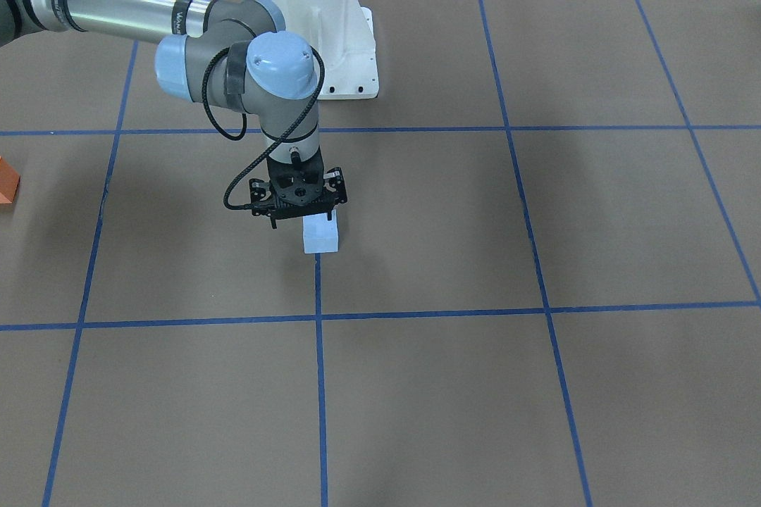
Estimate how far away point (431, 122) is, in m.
1.018
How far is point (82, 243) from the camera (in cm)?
87.3
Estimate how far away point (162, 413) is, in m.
0.756
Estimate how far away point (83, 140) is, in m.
0.965
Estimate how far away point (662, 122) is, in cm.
106.0
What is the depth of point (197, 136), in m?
0.974
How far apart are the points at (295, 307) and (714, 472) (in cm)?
71.3
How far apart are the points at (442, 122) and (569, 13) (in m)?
0.490
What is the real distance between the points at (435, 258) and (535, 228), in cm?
20.9
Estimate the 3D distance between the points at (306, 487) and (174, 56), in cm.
61.4
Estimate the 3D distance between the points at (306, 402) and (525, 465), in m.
0.353
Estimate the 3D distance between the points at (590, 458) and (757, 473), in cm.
26.2
